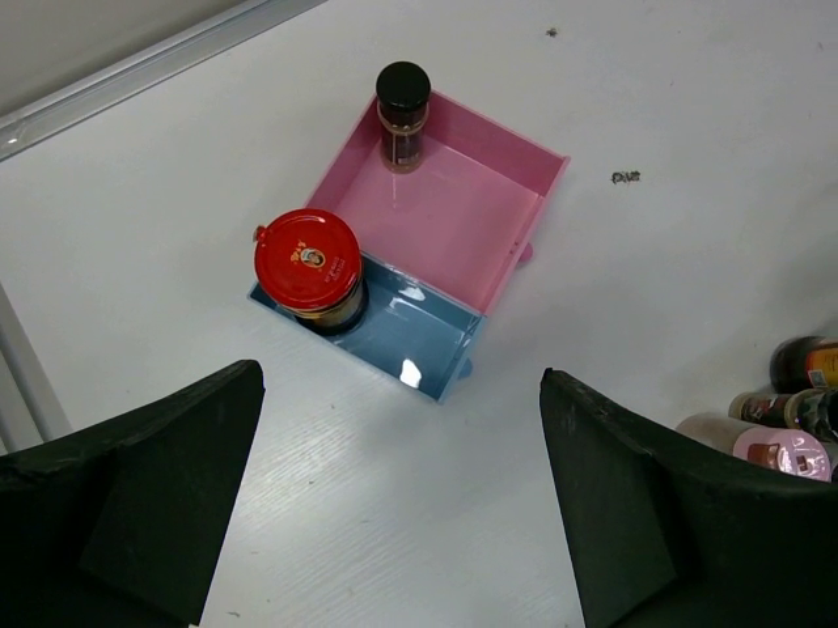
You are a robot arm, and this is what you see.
gripper nearer the red-lidded jar at pixel column 307, row 261 vs the bottle at pixel column 804, row 363	The red-lidded jar
